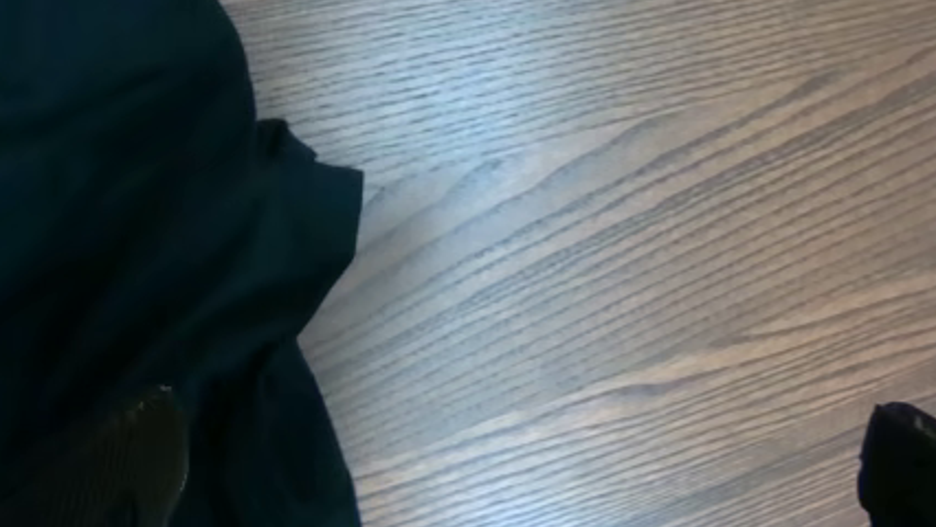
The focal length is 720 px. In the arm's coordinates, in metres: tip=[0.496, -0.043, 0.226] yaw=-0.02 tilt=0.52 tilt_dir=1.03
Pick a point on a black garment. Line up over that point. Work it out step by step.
Black garment: at (20, 108)
Where the gripper would land: (382, 243)
Error right in the picture ~ -0.137 m
Error up in the picture ~ 0.055 m
Picture right, in the arm's axes = (cos(yaw), sin(yaw)) = (cos(-0.02), sin(-0.02)) = (1.000, -0.020)
Picture up, in the arm's axes = (-sin(yaw), cos(yaw)) = (0.020, 1.000)
Move = error right * picture right + error up * picture up = -0.137 * (1.000, -0.020) + 0.055 * (0.020, 1.000) = (-0.136, 0.058) m
New position = tip + move = (0.496, -0.043) + (-0.136, 0.058) = (0.360, 0.015) m
Distance to move = sqrt((-0.136)**2 + 0.058**2) = 0.148 m
Already lined up (within 0.02 m)? 0.148 >= 0.02, so no
